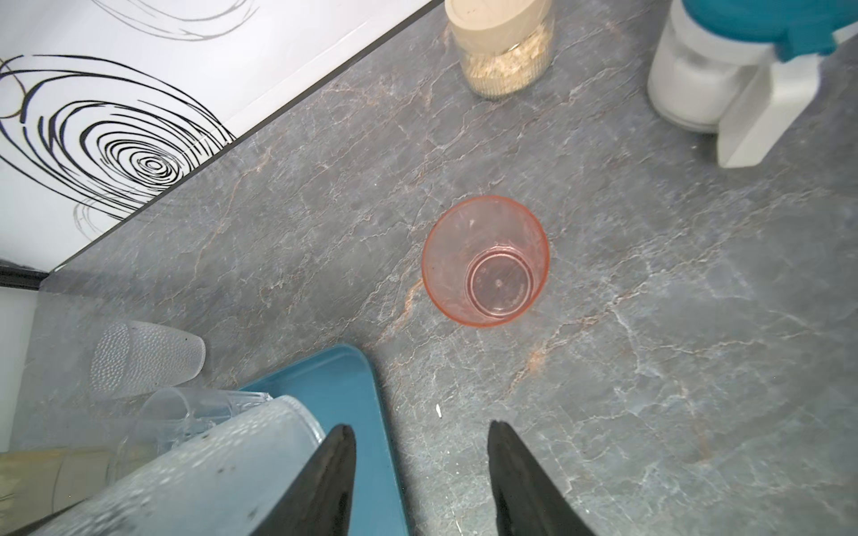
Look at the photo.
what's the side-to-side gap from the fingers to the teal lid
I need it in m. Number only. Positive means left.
-0.170
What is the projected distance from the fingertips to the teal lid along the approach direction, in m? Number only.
0.111
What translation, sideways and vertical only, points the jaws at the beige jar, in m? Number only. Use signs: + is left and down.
(-0.062, -0.132)
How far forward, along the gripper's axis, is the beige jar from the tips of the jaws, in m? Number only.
0.200
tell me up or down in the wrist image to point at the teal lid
up
